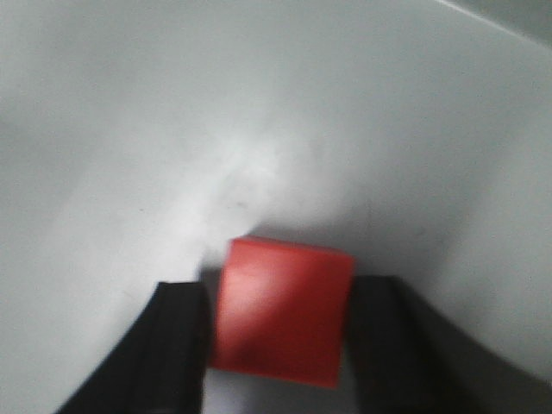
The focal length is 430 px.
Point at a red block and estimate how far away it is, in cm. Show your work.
Position in the image: (285, 291)
Edges: (272, 376), (291, 243)
Size in the image = sqrt((291 - 272)^2 + (376 - 243)^2) = 134 px
Actual size: about 3.4 cm
Distance from the camera = focal length * actual size / size in the image = 430 * 3.4 / 134 = 10.9 cm
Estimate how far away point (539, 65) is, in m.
0.16
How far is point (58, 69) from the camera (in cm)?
16.8
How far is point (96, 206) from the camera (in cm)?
15.6
